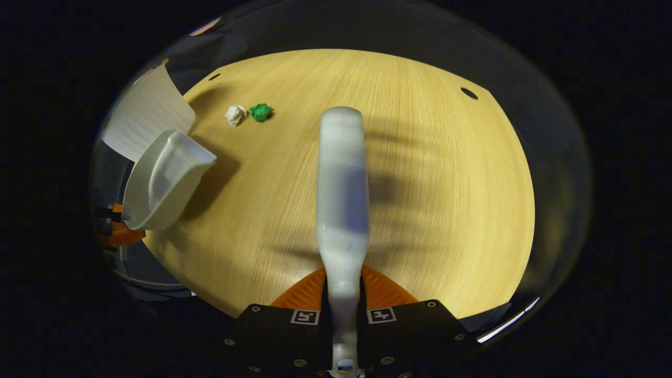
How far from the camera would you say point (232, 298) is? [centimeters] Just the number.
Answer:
15
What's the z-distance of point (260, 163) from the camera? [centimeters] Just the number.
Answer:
20
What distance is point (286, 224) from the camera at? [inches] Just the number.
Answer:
7
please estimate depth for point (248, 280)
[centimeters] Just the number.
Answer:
16
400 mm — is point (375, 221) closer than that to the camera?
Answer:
Yes.
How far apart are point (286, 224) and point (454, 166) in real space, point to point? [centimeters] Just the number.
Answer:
23
